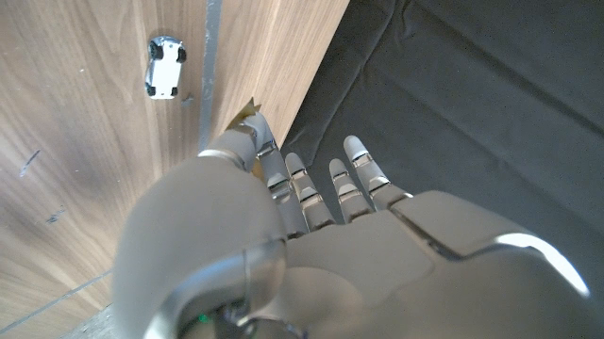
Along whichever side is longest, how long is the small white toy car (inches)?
I make the small white toy car about 2.7 inches.
